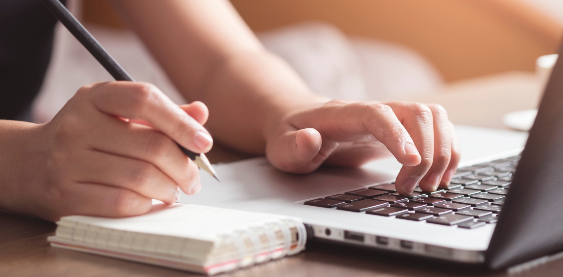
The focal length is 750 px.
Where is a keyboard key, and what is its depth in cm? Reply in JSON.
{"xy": [362, 205], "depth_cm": 46.9}
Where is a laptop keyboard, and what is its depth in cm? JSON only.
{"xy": [441, 203], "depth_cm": 47.2}
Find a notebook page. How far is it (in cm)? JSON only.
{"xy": [183, 221], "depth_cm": 42.7}
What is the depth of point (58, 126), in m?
0.45
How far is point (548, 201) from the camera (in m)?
0.39
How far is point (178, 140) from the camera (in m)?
0.43
